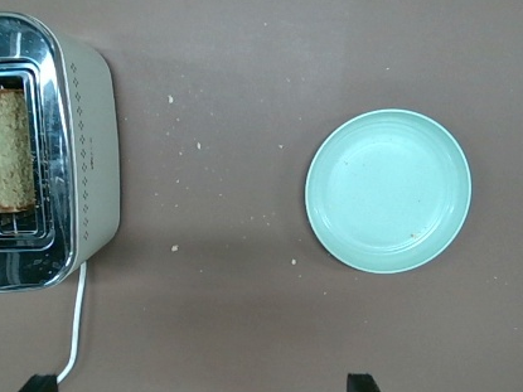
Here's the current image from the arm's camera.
Operator: Given a maximum jaw aperture of 40cm, is the blue plate at 388,180 too wide to be grasped between the jaws?
Robot: No
Operator: Would the blue plate at 388,180 have to shift to the right or to the left to be centred horizontally in the shot?
Robot: Left
